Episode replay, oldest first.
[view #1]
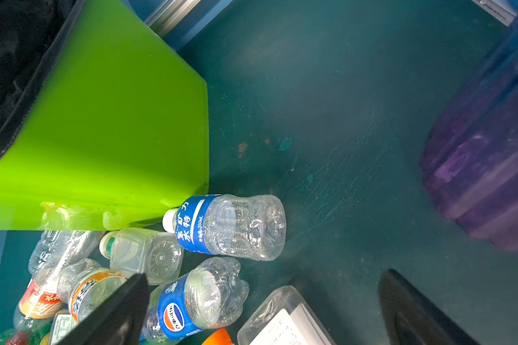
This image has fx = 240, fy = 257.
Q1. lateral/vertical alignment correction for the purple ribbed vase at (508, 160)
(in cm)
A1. 10.5 centimeters to the right, then 4.0 centimeters up

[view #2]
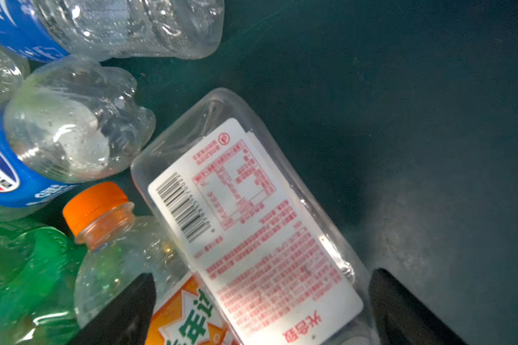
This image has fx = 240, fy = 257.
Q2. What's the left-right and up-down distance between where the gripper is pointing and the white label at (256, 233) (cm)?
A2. 0.1 centimeters to the right, then 1.6 centimeters up

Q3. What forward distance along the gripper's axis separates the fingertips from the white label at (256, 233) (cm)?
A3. 1.0 centimeters

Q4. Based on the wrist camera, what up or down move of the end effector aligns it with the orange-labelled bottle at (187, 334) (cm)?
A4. 2.1 centimeters down

